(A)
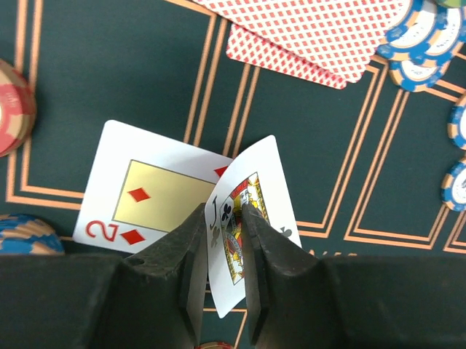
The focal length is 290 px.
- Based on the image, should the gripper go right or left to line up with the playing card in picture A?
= left
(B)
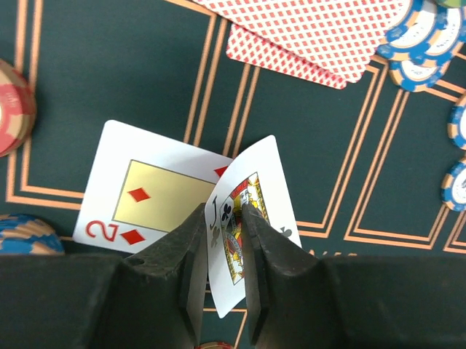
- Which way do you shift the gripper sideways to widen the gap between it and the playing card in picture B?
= right
